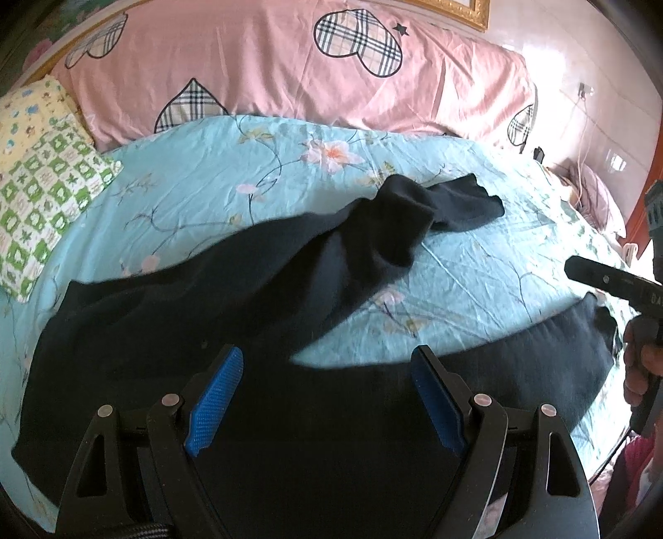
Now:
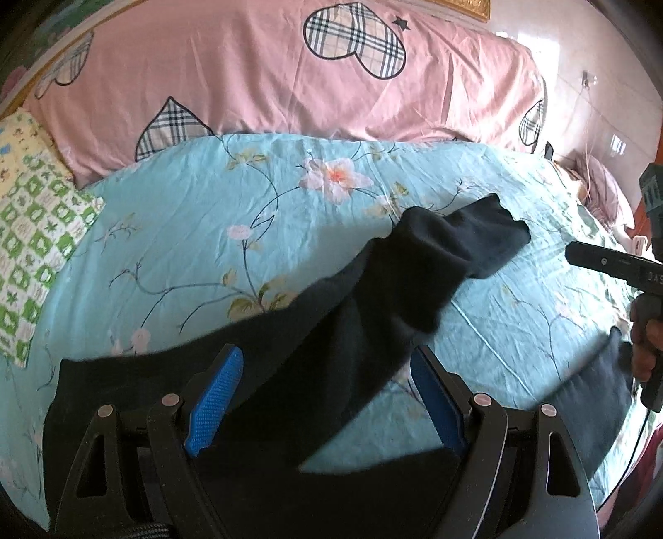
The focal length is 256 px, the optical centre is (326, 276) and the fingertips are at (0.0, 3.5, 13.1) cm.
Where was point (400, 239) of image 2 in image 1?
[381, 195]
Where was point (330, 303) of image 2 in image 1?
[317, 230]
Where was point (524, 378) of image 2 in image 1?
[494, 313]
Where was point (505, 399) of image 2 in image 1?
[476, 327]
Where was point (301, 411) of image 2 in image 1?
[288, 314]
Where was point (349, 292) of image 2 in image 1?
[335, 227]
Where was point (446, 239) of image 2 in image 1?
[421, 198]
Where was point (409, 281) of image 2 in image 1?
[387, 226]
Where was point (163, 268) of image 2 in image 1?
[177, 212]
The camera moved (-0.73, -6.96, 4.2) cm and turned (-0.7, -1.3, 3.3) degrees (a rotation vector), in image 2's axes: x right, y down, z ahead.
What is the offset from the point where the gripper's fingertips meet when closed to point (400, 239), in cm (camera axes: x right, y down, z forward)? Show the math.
Match in image 1: (381, 195)
Lens distortion: too large to triangulate
Estimated depth: about 26.7 cm
Right of the camera: about 8.0 cm
Down from the camera: about -4.1 cm
From the fingertips = (right, down, depth) - fingertips = (8.0, -4.1, 26.7) - (0.0, 3.5, 13.1) = (8.0, -7.6, 13.6) cm
Would the fingertips close on that exact spot? no
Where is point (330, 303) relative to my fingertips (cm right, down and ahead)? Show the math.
Match in image 1: (317, 230)
Lens distortion: small
Corrected for the turn = (317, 230) rotated by (0.7, 1.3, -3.3) degrees = (320, 227)
Disparity in y = 227 - 303 = -76 px
Pixels from centre = 227 - 276 = -49 px
Depth = (focal length * move down - pixels from centre * move ahead) / disparity = (256 * (-6.96) - (-49) * 4.2) / (-76) = (-1781.76 - (-205.8)) / (-76) = -1575.96 / (-76) = 20.7 cm
Right of the camera = (x - centre x) * depth / focal length = (330 - 326) * 20.7 / 256 = 0.3 cm
Down from the camera = (y - centre y) * depth / focal length = (303 - 276) * 20.7 / 256 = 2.2 cm
From the fingertips = (right, down, depth) - fingertips = (0.3, 2.2, 20.7) - (0.0, 3.5, 13.1) = (0.3, -1.3, 7.6) cm
Would the fingertips close on that exact spot? no
